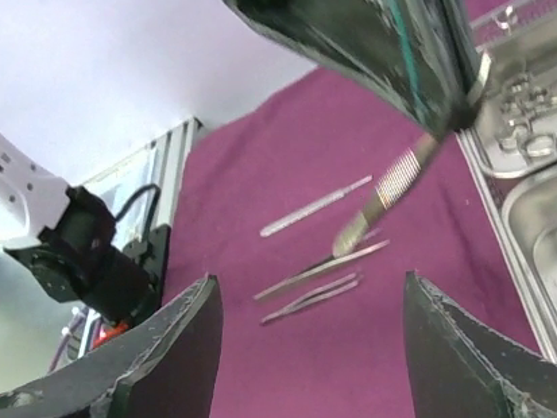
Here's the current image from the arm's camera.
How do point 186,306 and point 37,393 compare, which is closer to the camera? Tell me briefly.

In the comparison between point 186,306 and point 37,393, the closer to the camera is point 37,393.

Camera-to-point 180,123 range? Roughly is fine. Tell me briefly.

The range from the camera to point 180,123 is 85 cm.

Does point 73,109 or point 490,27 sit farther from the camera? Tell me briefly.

Of point 73,109 and point 490,27, the one with the larger depth is point 73,109.

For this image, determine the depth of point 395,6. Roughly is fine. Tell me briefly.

Point 395,6 is at a depth of 15 cm.

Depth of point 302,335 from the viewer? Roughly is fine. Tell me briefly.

Looking through the camera, point 302,335 is about 46 cm away.

